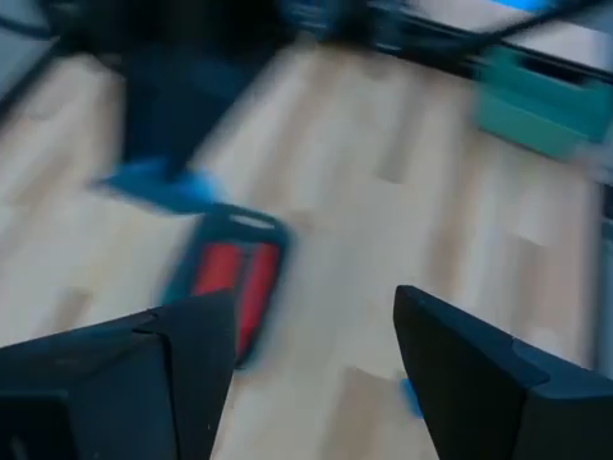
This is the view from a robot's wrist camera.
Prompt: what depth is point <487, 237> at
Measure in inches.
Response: 19.7 inches.

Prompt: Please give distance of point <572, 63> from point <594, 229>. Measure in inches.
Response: 10.3 inches.

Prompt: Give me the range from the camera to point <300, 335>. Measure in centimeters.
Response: 42.3 centimeters.

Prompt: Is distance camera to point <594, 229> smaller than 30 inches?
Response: Yes.

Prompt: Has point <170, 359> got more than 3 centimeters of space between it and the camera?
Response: Yes.

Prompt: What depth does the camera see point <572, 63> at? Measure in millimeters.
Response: 619 millimeters.

